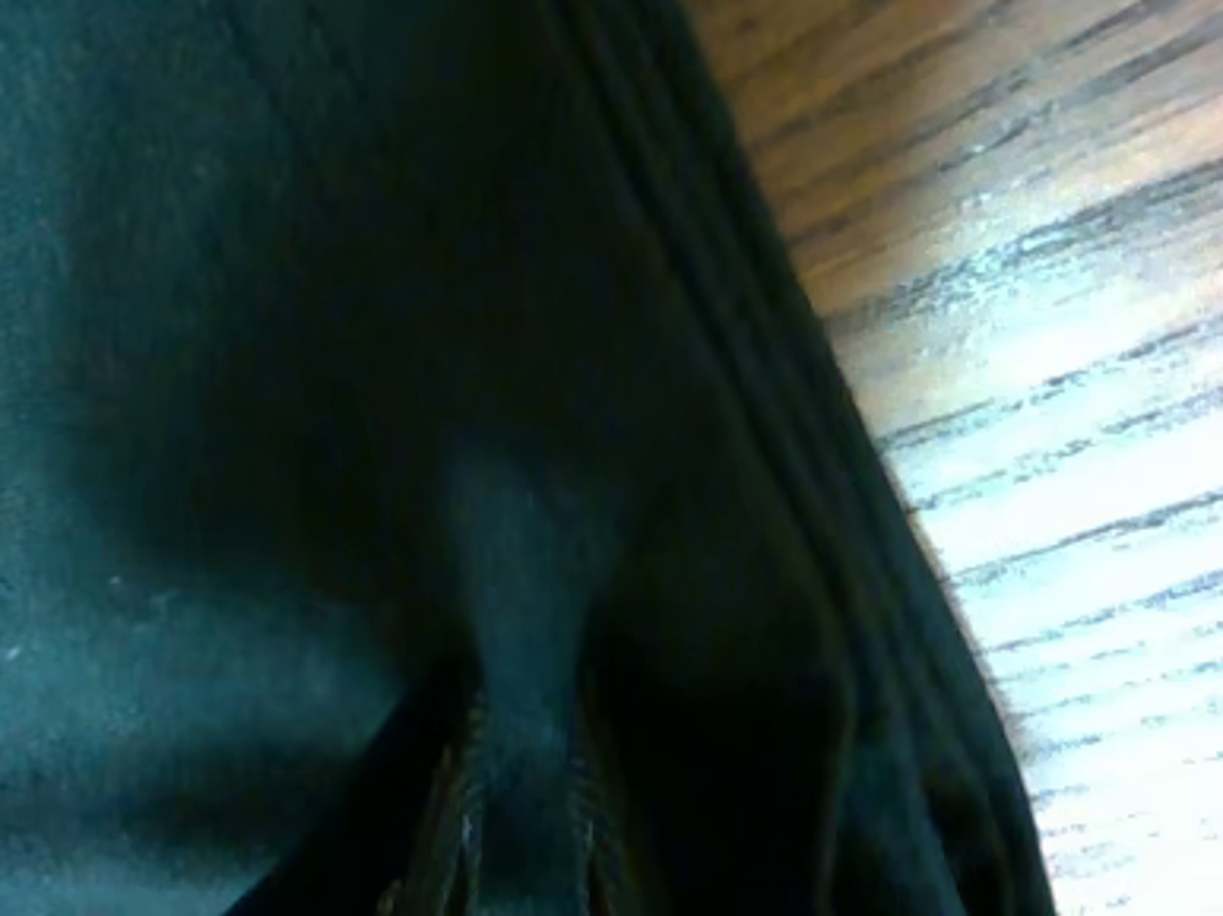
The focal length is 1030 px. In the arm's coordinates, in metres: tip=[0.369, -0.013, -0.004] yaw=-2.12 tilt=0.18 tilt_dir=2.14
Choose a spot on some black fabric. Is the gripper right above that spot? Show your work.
Black fabric: at (185, 397)
Going straight down, the gripper lands at: (520, 718)
Gap right in the picture: about -0.026 m
Gap up in the picture: about 0.035 m
Picture right, in the arm's axes = (cos(yaw), sin(yaw)) = (cos(-2.12), sin(-2.12)) = (-0.522, -0.853)
Picture up, in the arm's axes = (-sin(yaw), cos(yaw)) = (0.853, -0.522)
Move = gap right * picture right + gap up * picture up = -0.026 * (-0.522, -0.853) + 0.035 * (0.853, -0.522) = (0.043, 0.004) m
Goal = tip + move = (0.369, -0.013) + (0.043, 0.004) = (0.412, -0.009) m
Distance to move = sqrt(0.043^2 + 0.004^2) = 0.043 m
Lined up (within 0.02 m)? 0.043 >= 0.02, so no
